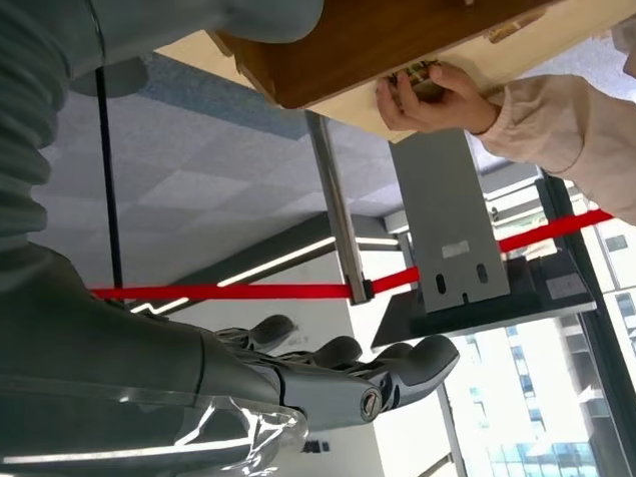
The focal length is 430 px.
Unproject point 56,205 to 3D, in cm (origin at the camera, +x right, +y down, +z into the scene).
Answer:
(-134.9, -16.8, 227.2)

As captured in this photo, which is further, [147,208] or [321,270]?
[321,270]

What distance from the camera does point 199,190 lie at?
2508mm

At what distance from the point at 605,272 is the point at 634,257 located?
21.4 centimetres

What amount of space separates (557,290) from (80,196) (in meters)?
2.19

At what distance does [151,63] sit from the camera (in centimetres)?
144.4

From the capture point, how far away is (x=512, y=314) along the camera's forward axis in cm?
91.8

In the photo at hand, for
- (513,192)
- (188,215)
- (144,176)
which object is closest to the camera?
(144,176)

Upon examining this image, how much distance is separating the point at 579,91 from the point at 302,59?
1.621 feet

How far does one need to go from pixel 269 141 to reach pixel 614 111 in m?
1.70

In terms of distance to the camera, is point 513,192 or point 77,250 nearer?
point 77,250

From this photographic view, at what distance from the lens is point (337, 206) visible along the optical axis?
149.7cm

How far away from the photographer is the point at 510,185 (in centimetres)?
320.2

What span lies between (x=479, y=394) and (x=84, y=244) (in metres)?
3.30

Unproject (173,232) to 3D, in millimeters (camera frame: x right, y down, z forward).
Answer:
(-1018, -38, 3095)

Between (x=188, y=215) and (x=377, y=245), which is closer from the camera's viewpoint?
(x=188, y=215)

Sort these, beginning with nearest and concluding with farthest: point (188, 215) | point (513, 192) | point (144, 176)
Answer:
point (144, 176)
point (188, 215)
point (513, 192)

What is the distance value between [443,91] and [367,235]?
3.20 meters

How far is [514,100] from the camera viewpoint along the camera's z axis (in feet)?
1.66

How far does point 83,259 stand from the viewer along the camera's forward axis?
3.10 m

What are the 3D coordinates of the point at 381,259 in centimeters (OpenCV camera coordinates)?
(55.2, 17.9, 374.3)

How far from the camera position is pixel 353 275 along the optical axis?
56.09 inches

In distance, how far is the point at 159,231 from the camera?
3.01 m
